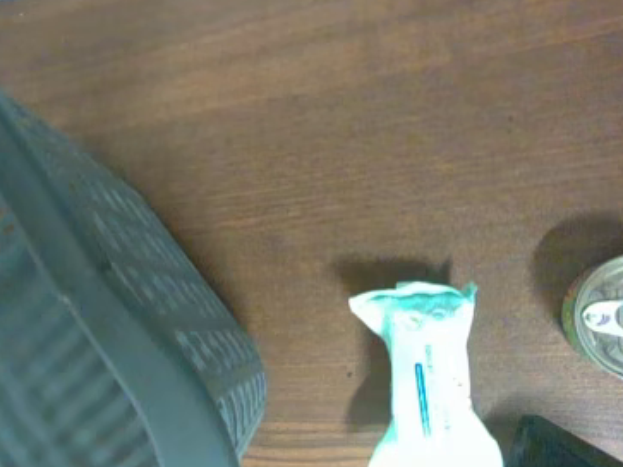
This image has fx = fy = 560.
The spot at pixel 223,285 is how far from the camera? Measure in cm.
42.2 centimetres
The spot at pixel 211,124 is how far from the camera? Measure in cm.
43.8 centimetres
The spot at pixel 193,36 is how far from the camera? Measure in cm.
44.8 centimetres
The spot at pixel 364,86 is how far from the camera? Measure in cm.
42.4 centimetres
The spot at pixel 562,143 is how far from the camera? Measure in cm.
40.2 centimetres
